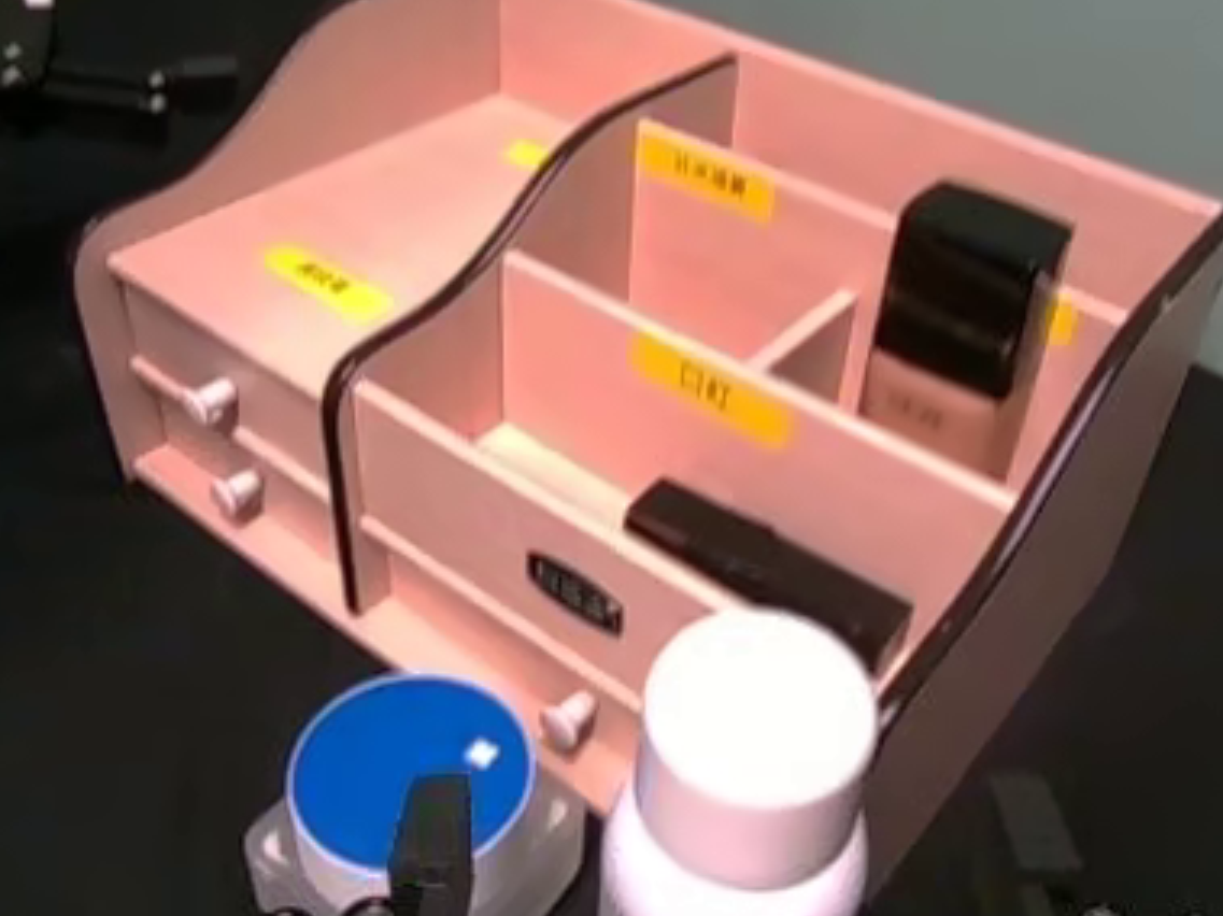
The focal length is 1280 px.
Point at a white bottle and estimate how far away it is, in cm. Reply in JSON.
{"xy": [730, 862], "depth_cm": 18.4}
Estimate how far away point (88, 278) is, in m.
0.38
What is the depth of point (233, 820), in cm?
32.5
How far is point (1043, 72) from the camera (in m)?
0.52
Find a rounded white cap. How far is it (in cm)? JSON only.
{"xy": [759, 717], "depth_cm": 18.4}
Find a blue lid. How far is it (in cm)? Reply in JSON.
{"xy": [401, 730], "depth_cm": 28.7}
